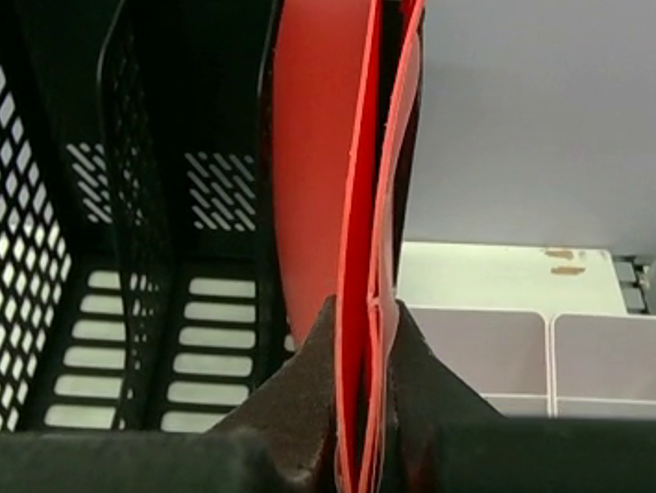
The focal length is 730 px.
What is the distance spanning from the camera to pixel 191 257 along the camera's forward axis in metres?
0.595

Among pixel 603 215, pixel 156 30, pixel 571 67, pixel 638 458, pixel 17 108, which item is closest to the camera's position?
pixel 638 458

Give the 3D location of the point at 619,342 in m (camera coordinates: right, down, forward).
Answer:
(0.185, 0.061, 0.453)

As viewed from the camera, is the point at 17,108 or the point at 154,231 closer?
the point at 17,108

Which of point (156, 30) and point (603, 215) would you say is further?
point (603, 215)

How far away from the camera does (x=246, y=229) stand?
57.3 cm

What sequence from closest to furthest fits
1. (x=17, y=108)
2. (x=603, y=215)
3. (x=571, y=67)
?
(x=17, y=108)
(x=571, y=67)
(x=603, y=215)

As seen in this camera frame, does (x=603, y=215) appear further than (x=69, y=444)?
Yes

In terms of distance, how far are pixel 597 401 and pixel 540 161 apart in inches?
8.23

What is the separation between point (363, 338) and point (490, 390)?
0.354 meters

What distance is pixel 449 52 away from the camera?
49.0 cm

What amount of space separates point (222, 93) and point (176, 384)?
223mm

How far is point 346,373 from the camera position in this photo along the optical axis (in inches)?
4.01

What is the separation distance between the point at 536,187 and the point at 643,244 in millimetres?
136

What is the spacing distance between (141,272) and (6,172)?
4.02 inches

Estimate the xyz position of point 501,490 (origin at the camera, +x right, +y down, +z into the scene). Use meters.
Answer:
(0.008, 0.011, 0.033)

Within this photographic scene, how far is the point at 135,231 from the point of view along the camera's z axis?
455mm

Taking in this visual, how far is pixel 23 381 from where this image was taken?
1.674 feet

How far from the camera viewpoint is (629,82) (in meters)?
0.507

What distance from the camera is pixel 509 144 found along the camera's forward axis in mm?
557

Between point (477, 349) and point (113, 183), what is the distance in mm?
235

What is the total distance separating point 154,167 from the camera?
48.3 centimetres

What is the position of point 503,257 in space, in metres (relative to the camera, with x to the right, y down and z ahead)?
(0.156, 0.009, 0.642)
